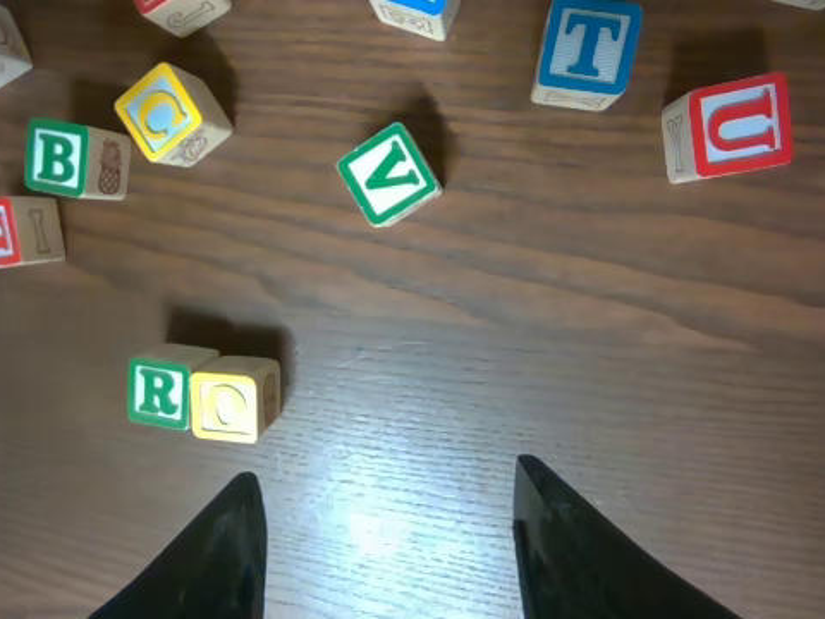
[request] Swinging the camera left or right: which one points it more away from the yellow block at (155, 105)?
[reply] right
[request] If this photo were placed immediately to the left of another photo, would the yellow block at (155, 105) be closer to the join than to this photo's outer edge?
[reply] no
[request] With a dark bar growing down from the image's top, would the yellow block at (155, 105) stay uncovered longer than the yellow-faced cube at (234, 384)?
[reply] no
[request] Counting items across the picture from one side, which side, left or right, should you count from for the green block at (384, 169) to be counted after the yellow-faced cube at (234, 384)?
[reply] left
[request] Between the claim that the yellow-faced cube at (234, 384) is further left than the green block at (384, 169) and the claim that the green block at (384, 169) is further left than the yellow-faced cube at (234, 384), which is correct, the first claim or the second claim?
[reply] the first claim
